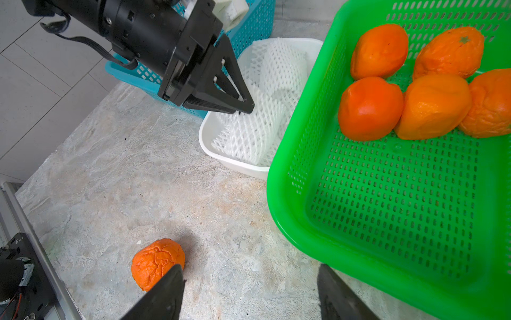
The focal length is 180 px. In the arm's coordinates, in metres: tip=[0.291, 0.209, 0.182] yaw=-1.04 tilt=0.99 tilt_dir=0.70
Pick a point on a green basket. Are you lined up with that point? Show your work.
Green basket: pixel (396, 209)
Spot straight below the gripper: (280, 275)
Offset right in the image ≈ 0.156 m
Offset up in the image ≈ 0.071 m
Image right, in the arm's axes = (cos(yaw), sin(yaw)) = (cos(-1.04), sin(-1.04)) = (0.506, -0.862)
Image up, in the arm's axes = (-sin(yaw), cos(yaw)) = (0.862, 0.506)
Move = offset right * image right + offset up * image up = 0.156 * (0.506, -0.862) + 0.071 * (0.862, 0.506) = (0.140, -0.099) m
Target = tip + move = (0.291, 0.209) + (0.140, -0.099) = (0.431, 0.110) m
Distance to move = sqrt(0.140^2 + (-0.099)^2) = 0.171 m
Lined up (within 0.02 m)? 0.171 >= 0.02, so no
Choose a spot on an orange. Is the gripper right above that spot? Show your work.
Orange: pixel (380, 52)
Spot straight below the gripper: (280, 275)
Offset right in the image ≈ 0.176 m
Offset up in the image ≈ 0.268 m
Image right, in the arm's axes = (cos(yaw), sin(yaw)) = (cos(-1.04), sin(-1.04)) = (0.506, -0.862)
Image up, in the arm's axes = (-sin(yaw), cos(yaw)) = (0.862, 0.506)
Move = offset right * image right + offset up * image up = 0.176 * (0.506, -0.862) + 0.268 * (0.862, 0.506) = (0.320, -0.016) m
Target = tip + move = (0.291, 0.209) + (0.320, -0.016) = (0.611, 0.193) m
Distance to move = sqrt(0.320^2 + (-0.016)^2) = 0.320 m
Lined up (within 0.02 m)? 0.320 >= 0.02, so no
